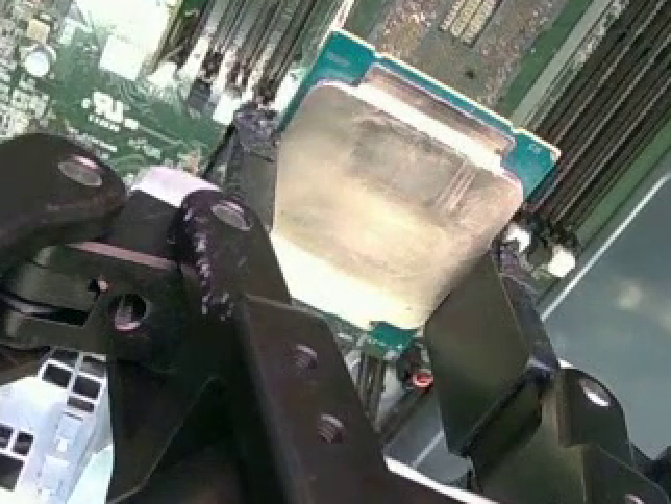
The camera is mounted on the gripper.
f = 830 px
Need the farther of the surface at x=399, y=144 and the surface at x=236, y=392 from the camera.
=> the surface at x=399, y=144
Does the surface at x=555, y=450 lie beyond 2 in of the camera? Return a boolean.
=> true
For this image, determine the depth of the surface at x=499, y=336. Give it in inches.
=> 5.4 in
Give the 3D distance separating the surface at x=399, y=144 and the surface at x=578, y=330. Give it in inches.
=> 7.7 in
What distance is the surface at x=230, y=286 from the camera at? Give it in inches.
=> 3.8 in
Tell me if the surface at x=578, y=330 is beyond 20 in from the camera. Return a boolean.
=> false
